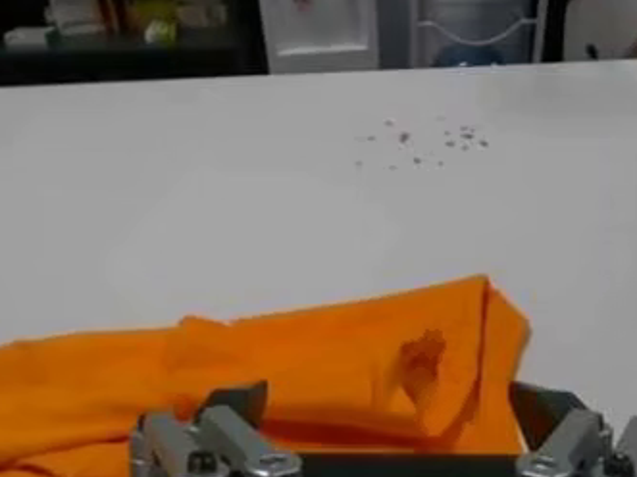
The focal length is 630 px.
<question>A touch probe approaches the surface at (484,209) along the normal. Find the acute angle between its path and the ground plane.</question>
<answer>about 90°</answer>
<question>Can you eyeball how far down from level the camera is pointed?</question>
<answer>about 37°</answer>
